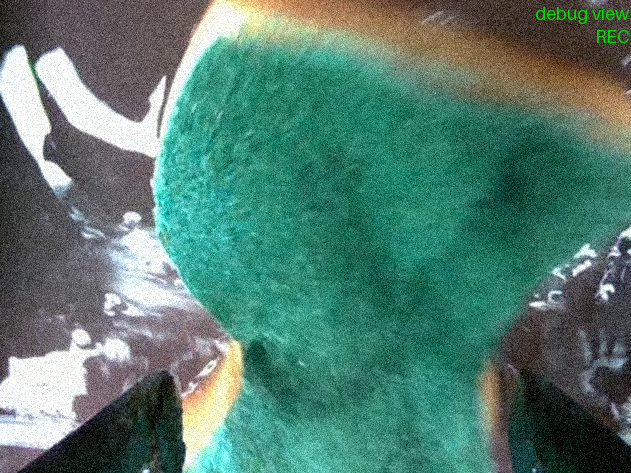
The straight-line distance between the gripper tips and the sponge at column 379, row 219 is 0.033 meters.
